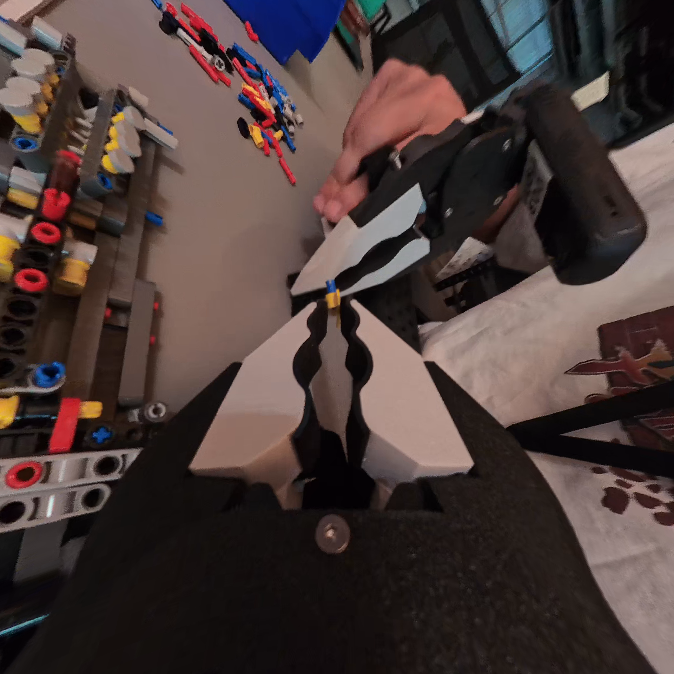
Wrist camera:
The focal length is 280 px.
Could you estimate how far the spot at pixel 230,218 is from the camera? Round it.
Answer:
That's 19 centimeters.
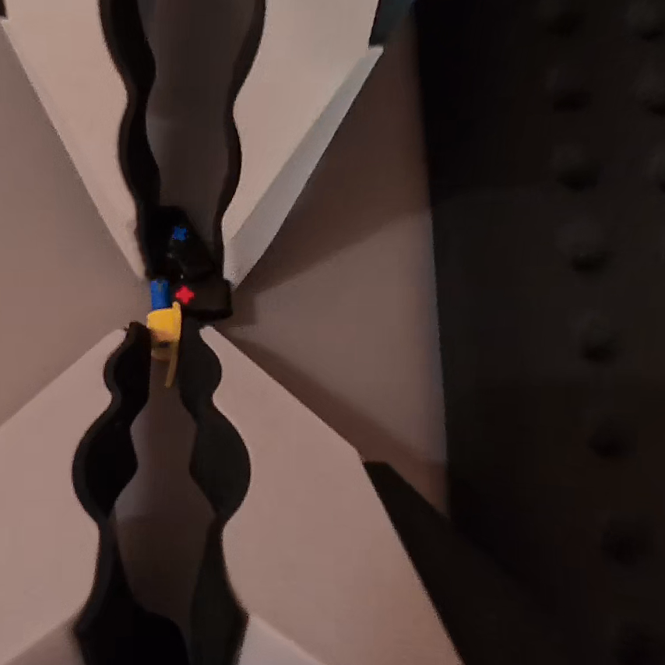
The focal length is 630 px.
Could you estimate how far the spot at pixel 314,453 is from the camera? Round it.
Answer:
That's 10 centimeters.
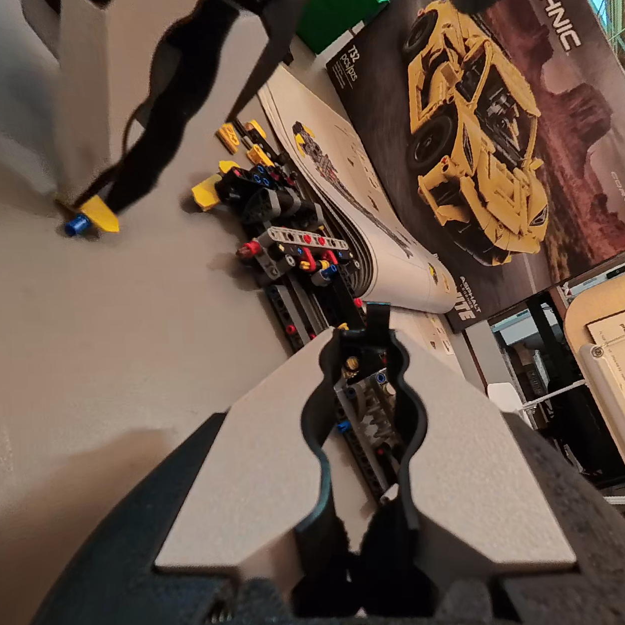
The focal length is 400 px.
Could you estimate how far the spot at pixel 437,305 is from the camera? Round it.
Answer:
That's 42 centimeters.
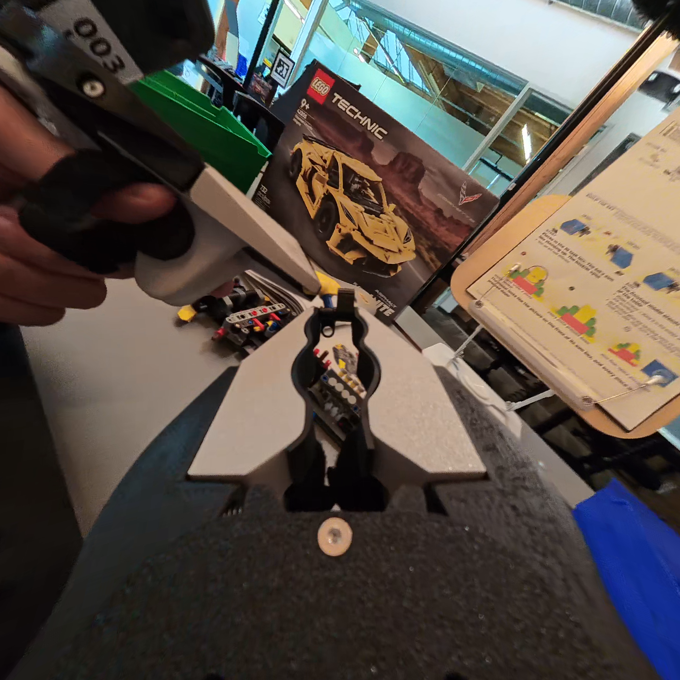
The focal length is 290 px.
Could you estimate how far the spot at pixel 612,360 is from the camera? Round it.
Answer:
That's 39 centimeters.
